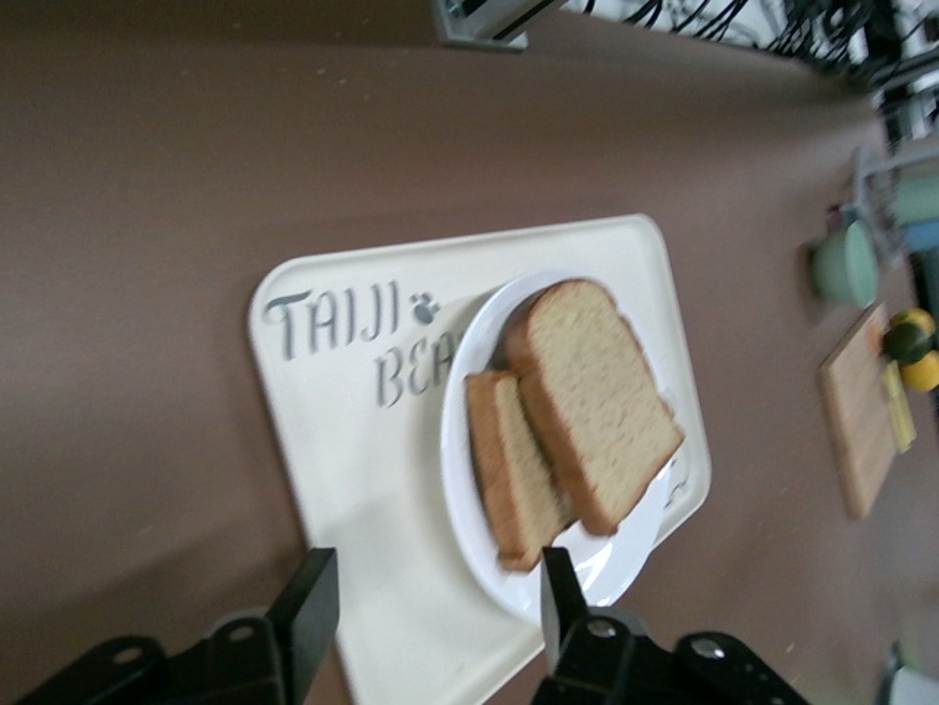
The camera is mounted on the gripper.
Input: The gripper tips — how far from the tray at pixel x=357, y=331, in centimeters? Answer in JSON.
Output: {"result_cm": 16.9}
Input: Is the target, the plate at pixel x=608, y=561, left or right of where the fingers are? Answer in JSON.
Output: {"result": "right"}
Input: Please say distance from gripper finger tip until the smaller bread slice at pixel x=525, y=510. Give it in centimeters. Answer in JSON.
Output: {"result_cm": 16.6}
